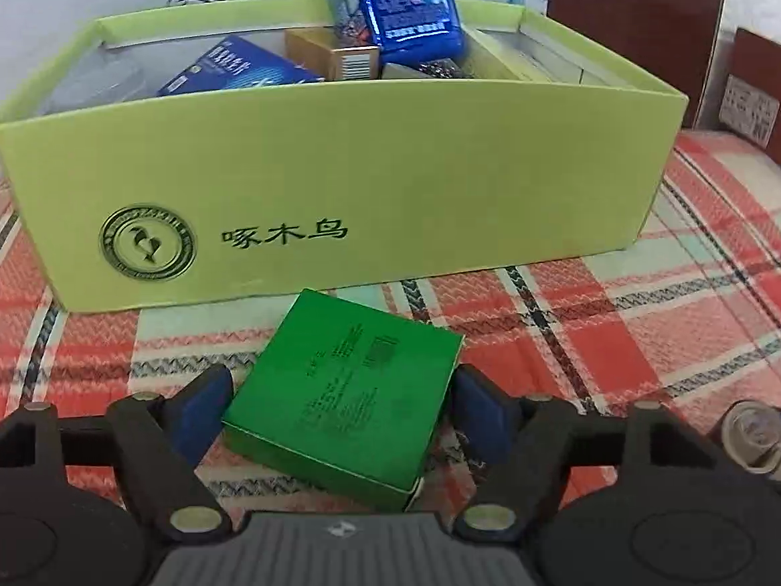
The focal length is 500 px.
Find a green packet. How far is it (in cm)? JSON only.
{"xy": [338, 406], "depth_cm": 13.5}
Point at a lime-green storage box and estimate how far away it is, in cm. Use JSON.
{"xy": [201, 197], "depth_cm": 16.1}
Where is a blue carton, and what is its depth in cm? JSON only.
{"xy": [398, 3], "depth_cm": 22.2}
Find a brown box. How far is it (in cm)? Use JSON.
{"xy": [316, 49], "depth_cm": 22.9}
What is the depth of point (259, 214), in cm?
17.1
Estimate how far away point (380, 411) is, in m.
0.13
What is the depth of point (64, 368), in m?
0.16
